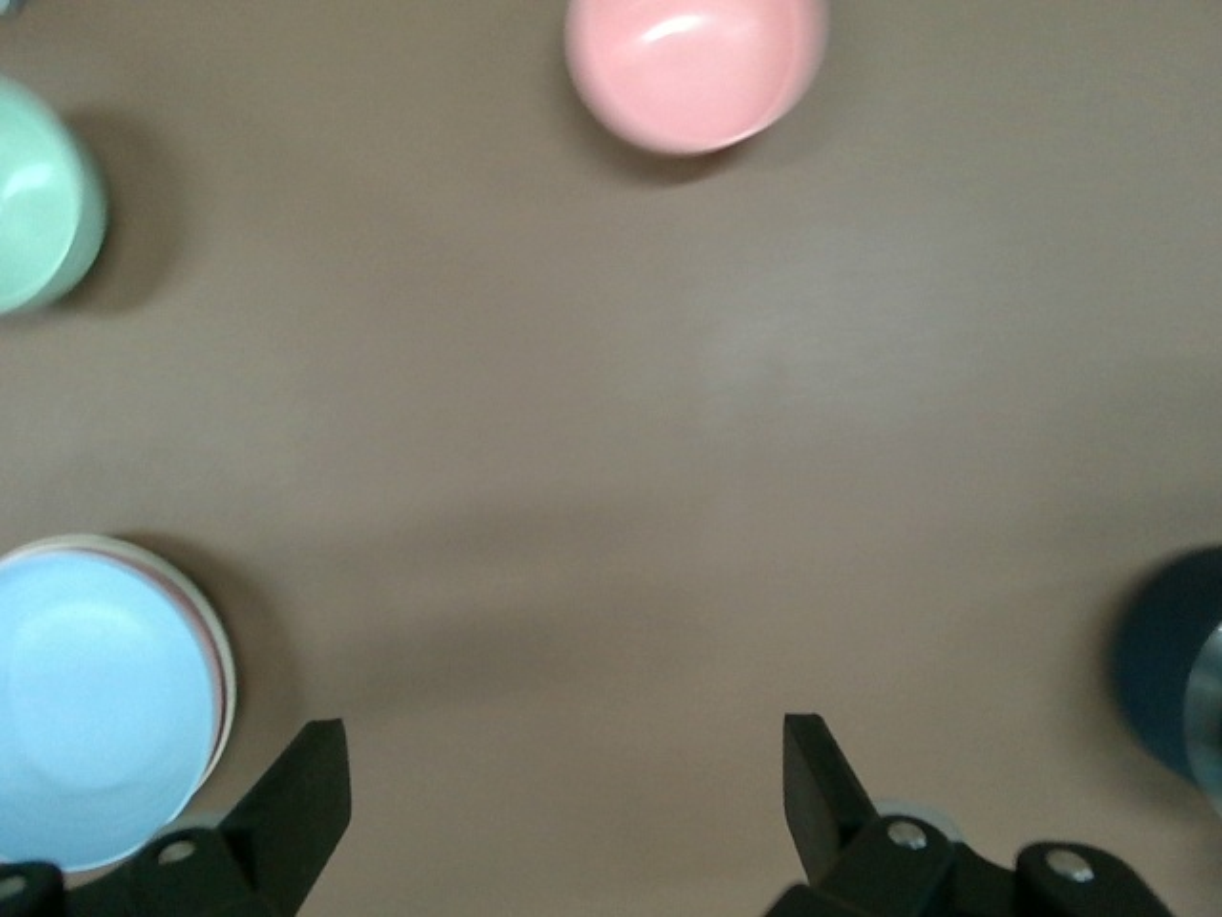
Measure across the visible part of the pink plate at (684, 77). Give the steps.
Physical size: about 13.9 cm
Edge pixels: (573, 77), (810, 77)
Size in the image = 810 - 573 = 237 px
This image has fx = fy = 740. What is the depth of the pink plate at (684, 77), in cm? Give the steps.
Depth = focal length * physical size / size in the image = 740 * 13.9 / 237 = 43.4 cm
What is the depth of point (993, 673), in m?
0.481
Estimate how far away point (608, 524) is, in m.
0.486
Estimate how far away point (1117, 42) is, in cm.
45.9
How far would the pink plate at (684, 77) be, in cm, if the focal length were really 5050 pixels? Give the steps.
Depth = focal length * physical size / size in the image = 5050 * 13.9 / 237 = 296.2 cm
